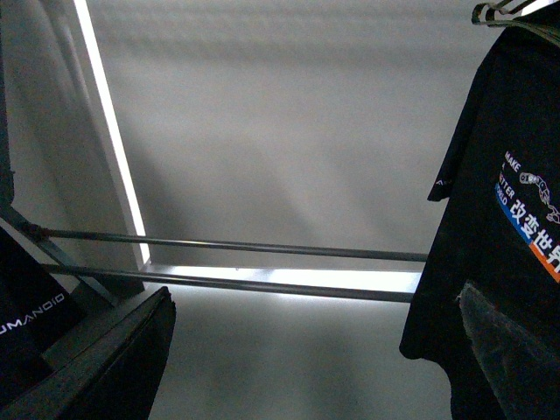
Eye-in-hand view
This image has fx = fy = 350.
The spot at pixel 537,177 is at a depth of 509 millimetres.
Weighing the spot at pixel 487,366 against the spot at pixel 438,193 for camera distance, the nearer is the spot at pixel 487,366.
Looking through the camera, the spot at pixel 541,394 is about 72 millimetres away.
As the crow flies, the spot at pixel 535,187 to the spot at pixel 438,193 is 208 millimetres.
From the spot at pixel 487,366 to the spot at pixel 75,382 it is 94 millimetres.
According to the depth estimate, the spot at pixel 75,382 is 65 millimetres from the camera.
